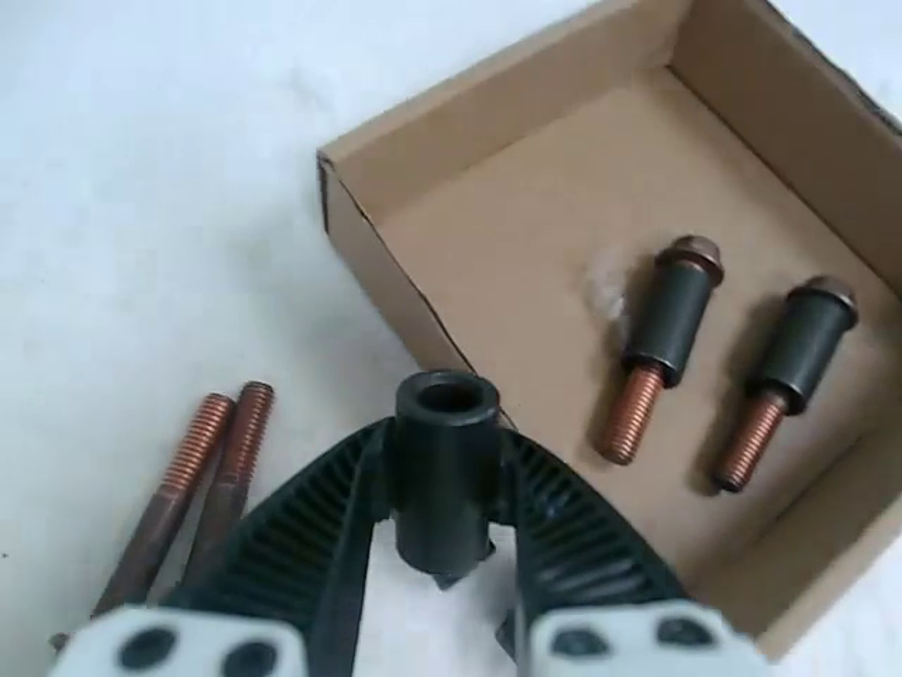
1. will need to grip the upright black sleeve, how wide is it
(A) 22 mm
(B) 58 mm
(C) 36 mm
A
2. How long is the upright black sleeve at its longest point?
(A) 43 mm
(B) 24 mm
A
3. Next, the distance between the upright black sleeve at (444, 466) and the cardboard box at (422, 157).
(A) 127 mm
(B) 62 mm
A
